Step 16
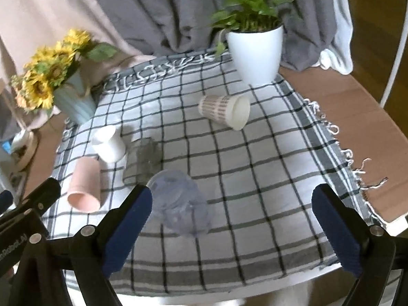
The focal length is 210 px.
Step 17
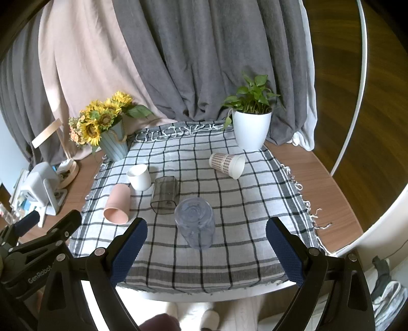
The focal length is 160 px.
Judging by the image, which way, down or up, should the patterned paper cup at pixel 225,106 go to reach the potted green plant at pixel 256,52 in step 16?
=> Up
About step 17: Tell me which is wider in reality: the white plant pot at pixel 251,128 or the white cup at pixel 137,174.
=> The white plant pot
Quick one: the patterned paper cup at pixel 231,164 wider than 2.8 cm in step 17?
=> Yes
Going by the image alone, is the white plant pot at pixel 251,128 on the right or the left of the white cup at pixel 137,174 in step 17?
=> Right
